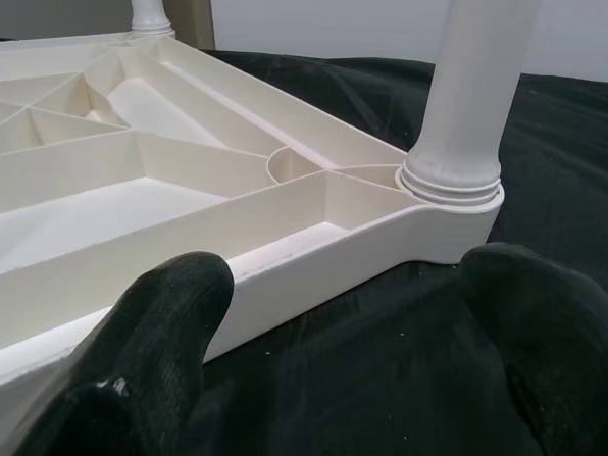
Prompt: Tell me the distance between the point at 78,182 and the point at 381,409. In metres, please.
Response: 0.219m

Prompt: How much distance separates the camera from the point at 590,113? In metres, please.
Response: 0.397m

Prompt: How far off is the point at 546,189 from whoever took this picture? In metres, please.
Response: 0.273m

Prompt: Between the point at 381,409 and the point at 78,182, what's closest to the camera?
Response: The point at 381,409

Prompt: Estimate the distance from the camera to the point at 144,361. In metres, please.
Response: 0.061m

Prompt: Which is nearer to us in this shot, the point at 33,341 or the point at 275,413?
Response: The point at 275,413

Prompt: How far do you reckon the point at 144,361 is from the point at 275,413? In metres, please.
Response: 0.093m

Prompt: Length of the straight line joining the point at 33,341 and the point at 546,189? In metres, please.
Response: 0.299m

